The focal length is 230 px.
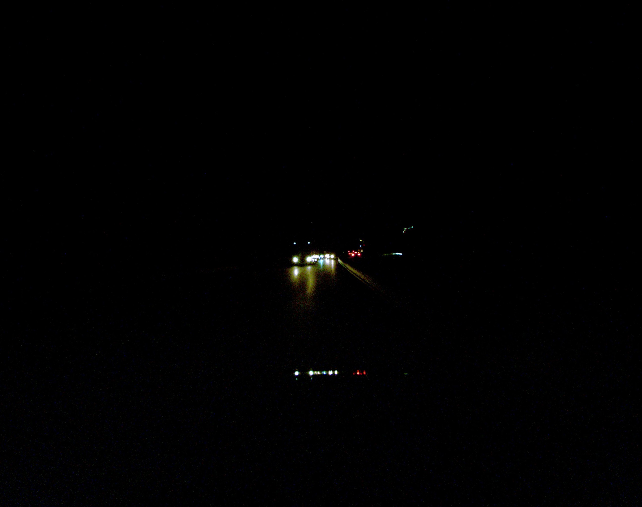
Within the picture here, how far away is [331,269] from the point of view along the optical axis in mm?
22722

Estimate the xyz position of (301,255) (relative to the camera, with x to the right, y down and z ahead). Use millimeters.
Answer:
(-2801, -7, 30968)

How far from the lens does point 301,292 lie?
957 centimetres

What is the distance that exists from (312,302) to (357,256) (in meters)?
45.0

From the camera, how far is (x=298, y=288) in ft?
35.5

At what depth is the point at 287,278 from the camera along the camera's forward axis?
15.5 metres

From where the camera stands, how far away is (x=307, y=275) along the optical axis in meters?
16.9

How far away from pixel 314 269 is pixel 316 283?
1008 centimetres

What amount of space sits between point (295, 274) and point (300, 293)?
8.64m

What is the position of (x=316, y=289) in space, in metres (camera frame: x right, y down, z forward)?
(-0.27, 1.52, 10.18)

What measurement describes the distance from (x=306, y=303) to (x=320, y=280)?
19.0 ft

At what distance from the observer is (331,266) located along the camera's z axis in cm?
2814

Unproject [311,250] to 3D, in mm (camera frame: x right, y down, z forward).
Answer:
(-1485, -751, 31336)

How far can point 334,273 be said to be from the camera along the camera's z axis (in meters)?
18.7

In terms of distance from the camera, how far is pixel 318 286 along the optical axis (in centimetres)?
1128

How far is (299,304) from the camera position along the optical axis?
7515 mm
